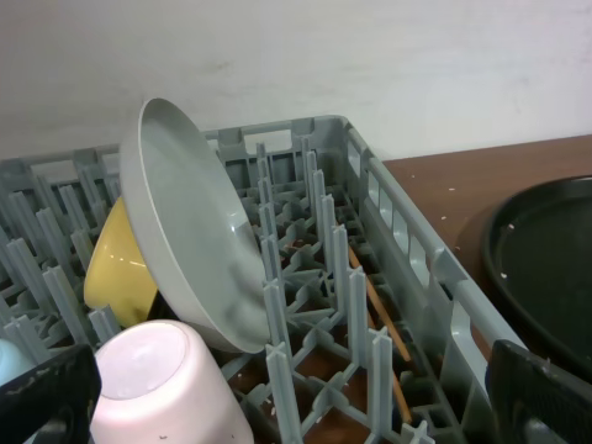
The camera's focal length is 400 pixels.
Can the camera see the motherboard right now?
No

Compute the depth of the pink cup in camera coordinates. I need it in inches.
7.2 inches

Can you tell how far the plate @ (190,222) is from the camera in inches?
12.3 inches

